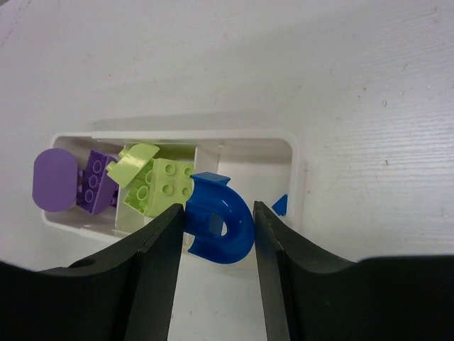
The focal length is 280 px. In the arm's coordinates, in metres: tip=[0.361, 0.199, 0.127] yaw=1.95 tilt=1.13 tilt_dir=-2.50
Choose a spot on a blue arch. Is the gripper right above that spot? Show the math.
Blue arch: at (220, 226)
Going straight down, the gripper lands at: (218, 208)
Gap right in the image ~ -0.006 m
Gap up in the image ~ -0.009 m
Image right, in the arm's axes = (cos(yaw), sin(yaw)) = (cos(1.95), sin(1.95)) = (-0.370, 0.929)
Image up, in the arm's axes = (-sin(yaw), cos(yaw)) = (-0.929, -0.370)
Move = gap right * image right + gap up * image up = -0.006 * (-0.370, 0.929) + (-0.009) * (-0.929, -0.370) = (0.011, -0.002) m
Target = tip + move = (0.361, 0.199) + (0.011, -0.002) = (0.372, 0.197) m
Distance to move = sqrt(0.011**2 + (-0.002)**2) = 0.011 m
Lined up (within 0.02 m)? 0.011 < 0.02, so yes
